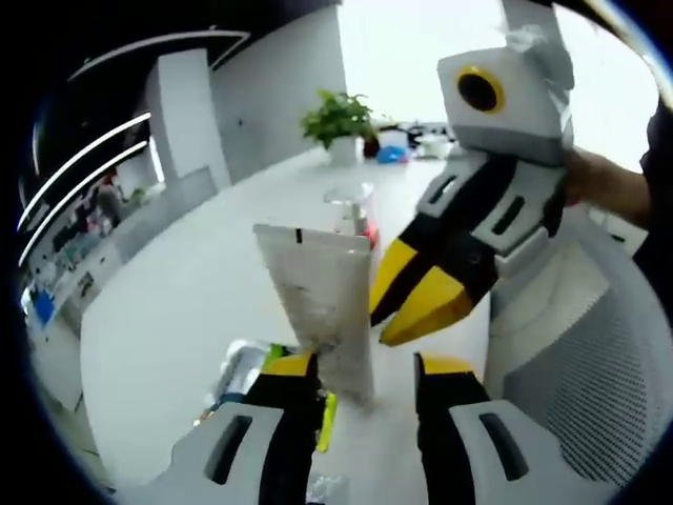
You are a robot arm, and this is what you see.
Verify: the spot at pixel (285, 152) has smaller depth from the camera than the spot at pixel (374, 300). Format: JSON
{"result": false}

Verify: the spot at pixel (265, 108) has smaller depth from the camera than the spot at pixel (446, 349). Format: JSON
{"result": false}

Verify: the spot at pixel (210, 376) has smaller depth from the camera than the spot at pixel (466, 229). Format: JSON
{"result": false}

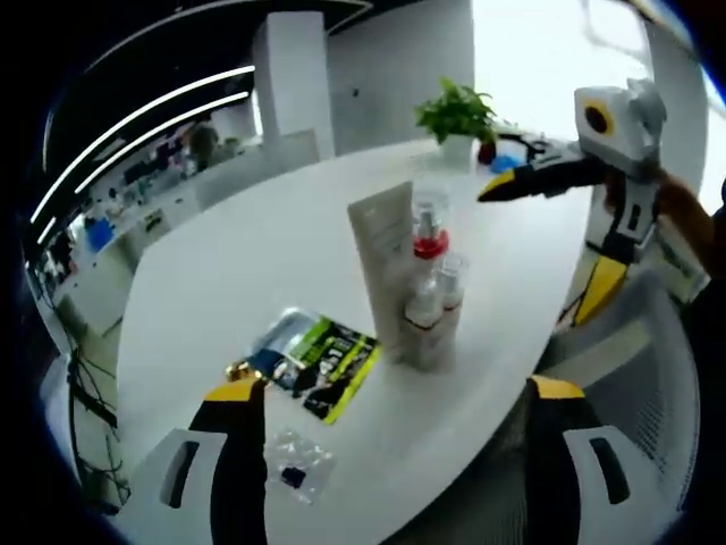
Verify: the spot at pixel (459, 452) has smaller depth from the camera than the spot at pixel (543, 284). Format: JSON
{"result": true}

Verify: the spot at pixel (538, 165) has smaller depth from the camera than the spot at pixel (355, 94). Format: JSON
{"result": true}

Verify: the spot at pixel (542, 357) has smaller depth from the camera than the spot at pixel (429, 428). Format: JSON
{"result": false}

